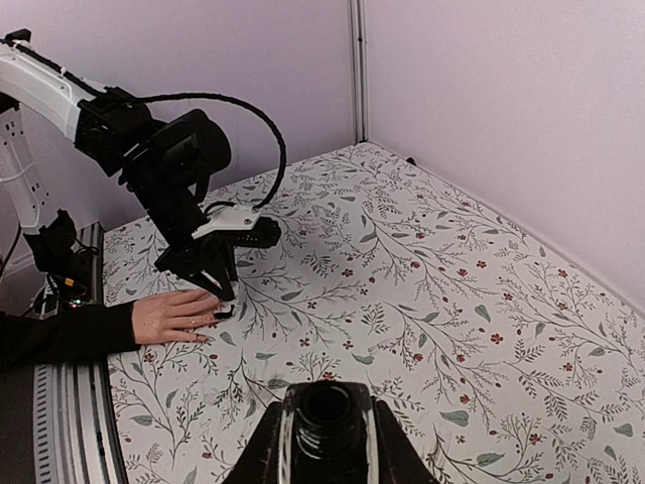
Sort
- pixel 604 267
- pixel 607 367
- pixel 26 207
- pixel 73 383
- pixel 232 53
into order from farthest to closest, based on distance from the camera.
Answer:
pixel 232 53
pixel 604 267
pixel 26 207
pixel 73 383
pixel 607 367

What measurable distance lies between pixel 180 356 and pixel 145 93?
543 millimetres

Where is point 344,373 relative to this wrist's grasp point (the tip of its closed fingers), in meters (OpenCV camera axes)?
(0.022, 0.103, 0.287)

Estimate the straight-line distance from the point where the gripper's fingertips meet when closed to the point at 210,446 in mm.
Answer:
304

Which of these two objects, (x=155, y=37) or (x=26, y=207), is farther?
(x=155, y=37)

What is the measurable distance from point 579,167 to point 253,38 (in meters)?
0.70

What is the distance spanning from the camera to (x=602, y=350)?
343 millimetres

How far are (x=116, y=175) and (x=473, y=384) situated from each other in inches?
30.73

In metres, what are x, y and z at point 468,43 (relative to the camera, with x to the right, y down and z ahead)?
(0.268, -0.363, 0.527)

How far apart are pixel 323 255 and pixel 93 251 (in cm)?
46.9

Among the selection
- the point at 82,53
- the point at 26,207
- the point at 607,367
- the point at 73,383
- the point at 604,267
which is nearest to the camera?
the point at 607,367

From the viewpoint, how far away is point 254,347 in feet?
1.37

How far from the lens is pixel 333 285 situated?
49.3 centimetres

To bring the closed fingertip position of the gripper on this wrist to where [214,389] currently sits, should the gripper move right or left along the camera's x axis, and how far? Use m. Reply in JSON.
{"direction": "left", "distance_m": 0.132}

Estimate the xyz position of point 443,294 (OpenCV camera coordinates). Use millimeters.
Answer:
(169, 77, 460)

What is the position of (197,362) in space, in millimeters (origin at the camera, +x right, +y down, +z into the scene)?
(-162, 156, 401)

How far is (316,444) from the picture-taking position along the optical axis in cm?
6.9

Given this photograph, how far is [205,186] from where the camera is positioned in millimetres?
360

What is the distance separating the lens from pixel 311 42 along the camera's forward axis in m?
0.74

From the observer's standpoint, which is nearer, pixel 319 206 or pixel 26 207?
pixel 26 207

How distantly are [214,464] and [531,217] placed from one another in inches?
24.57

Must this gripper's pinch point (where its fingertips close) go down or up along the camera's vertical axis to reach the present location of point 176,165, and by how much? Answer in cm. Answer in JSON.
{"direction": "up", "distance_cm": 12.8}

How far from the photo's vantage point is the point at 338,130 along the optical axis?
906 millimetres

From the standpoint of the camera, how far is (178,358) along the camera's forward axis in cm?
40.6

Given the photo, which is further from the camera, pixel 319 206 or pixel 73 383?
pixel 319 206

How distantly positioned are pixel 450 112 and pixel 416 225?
0.850ft

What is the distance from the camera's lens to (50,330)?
1.246ft
